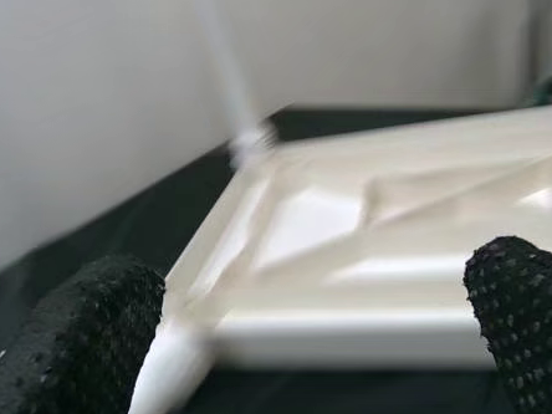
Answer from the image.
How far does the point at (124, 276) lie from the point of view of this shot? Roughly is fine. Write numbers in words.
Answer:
eighty-seven millimetres
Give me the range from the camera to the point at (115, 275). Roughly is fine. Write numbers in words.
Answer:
eighty-five millimetres
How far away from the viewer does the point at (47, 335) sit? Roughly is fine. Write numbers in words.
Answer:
sixty-seven millimetres
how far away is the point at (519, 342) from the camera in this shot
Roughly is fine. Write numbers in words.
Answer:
eighty-three millimetres
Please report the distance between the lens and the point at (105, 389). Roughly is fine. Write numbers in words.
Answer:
seventy-two millimetres
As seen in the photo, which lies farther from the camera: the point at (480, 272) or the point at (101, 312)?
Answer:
the point at (480, 272)
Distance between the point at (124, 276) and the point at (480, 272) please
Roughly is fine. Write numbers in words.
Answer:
sixty-six millimetres
